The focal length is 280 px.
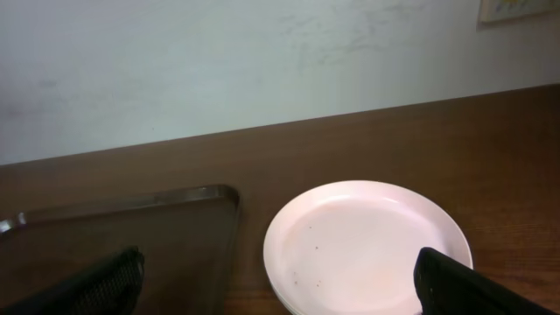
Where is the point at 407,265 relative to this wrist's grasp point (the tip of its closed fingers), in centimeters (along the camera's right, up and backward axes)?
(12.4, -6.9, -17.4)

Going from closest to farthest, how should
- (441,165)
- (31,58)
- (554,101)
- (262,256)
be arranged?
(262,256) → (441,165) → (554,101) → (31,58)

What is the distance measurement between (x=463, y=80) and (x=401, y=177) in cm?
26.5

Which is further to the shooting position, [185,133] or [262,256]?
[185,133]

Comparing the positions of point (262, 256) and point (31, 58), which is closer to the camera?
point (262, 256)

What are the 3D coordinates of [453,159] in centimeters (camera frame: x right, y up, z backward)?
(24.6, -0.5, -39.4)

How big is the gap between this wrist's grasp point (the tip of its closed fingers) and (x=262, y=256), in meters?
0.23

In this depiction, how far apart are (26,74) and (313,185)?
0.62 metres

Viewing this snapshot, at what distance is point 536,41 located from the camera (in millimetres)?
464

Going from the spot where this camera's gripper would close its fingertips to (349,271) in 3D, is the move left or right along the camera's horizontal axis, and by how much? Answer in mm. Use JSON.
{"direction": "right", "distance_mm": 70}

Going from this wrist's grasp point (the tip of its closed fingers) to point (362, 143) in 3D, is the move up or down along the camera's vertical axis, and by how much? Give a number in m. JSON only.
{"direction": "up", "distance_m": 0.057}

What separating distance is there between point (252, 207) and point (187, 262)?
0.349 feet

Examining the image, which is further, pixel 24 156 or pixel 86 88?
pixel 24 156

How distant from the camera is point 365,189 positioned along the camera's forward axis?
1.123 feet

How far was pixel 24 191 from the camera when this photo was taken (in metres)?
0.55

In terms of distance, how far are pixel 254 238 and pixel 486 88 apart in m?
0.49

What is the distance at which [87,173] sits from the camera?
567 millimetres

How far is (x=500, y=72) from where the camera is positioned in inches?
19.44

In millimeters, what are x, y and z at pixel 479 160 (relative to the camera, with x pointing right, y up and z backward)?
(275, -6, -382)

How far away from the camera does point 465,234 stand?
11.33 inches

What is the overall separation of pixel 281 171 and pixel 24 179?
0.56 meters

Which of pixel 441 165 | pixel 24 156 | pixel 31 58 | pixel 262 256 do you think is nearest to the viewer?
pixel 262 256

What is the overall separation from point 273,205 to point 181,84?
325mm

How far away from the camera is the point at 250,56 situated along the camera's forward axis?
1.695 feet

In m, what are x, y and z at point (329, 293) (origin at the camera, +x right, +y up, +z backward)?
(0.048, -0.126, -0.259)

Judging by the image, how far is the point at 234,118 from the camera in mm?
586

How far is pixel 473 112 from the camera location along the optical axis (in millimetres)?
492
